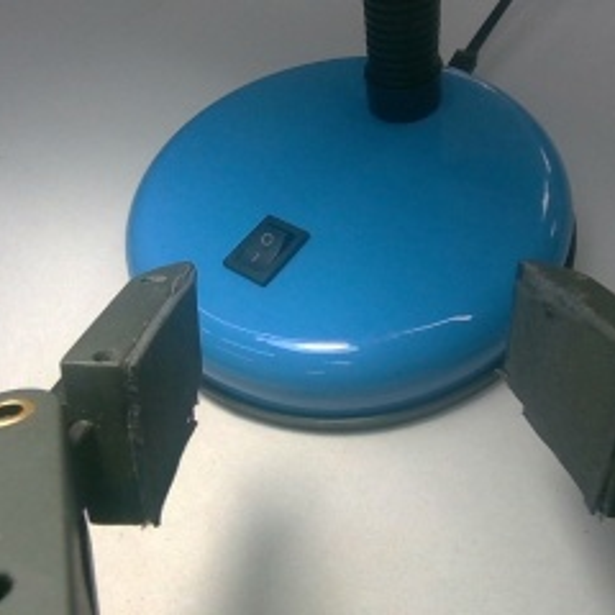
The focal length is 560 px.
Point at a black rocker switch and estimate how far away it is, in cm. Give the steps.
Pixel: (267, 247)
Edge pixels: (241, 275), (290, 226)
Size in pixels = √((290 - 241)² + (275 - 226)²) = 69 px
Real size ≈ 2.0 cm
Depth = focal length × real size / size in pixels = 560 × 2.0 / 69 = 16.2 cm
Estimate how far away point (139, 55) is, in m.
0.270
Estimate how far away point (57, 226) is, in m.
0.211
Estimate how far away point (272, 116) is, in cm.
18.9
